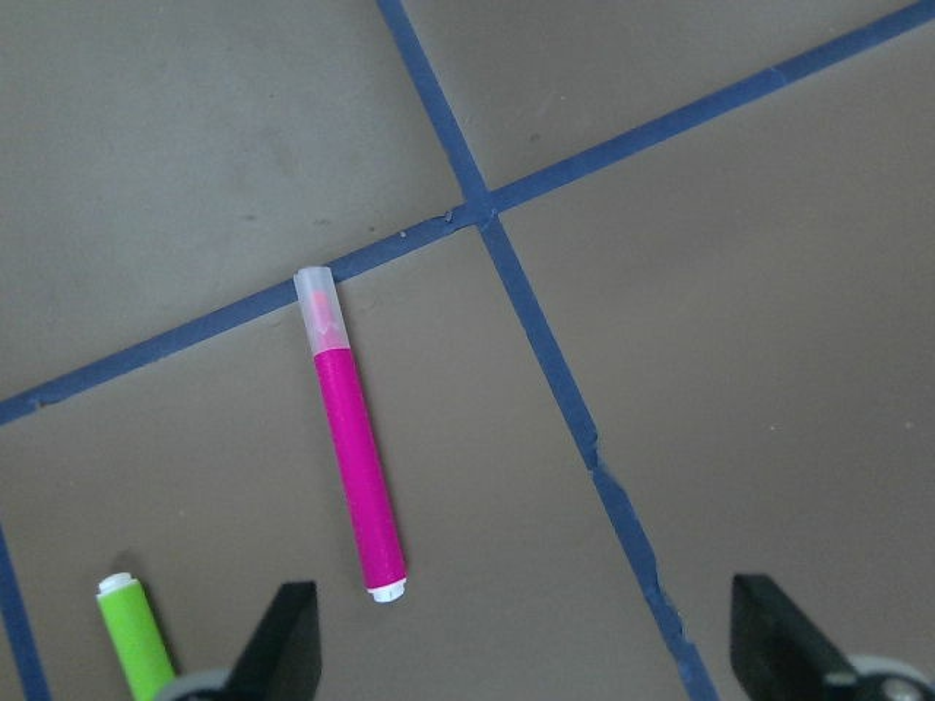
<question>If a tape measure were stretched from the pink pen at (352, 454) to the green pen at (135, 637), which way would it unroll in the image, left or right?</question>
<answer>left</answer>
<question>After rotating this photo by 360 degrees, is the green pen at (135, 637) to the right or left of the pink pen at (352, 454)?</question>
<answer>left</answer>
